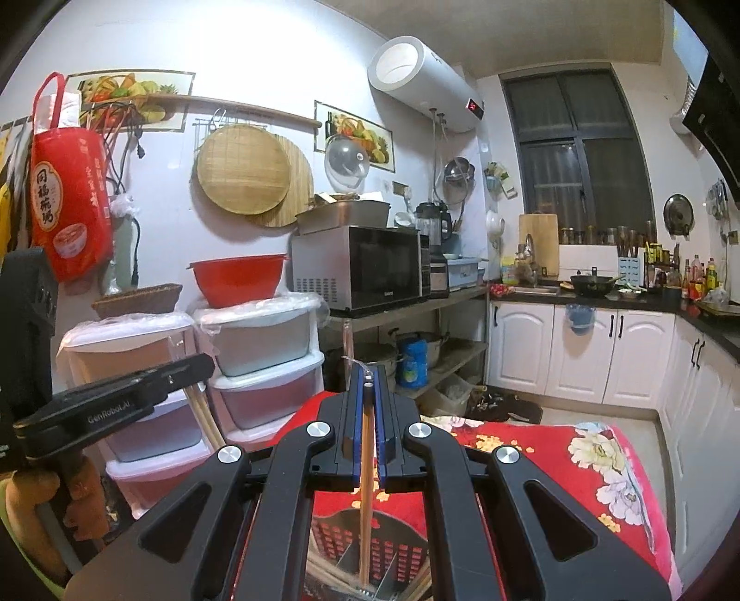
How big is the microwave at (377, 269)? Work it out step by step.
Physical span: about 55.2 cm
Edge pixels: (293, 271), (430, 269)
Apparent span = sqrt((430 - 293)^2 + (271 - 269)^2) = 137 px
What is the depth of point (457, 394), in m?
1.387
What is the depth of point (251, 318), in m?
0.623
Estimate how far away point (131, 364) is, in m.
0.448
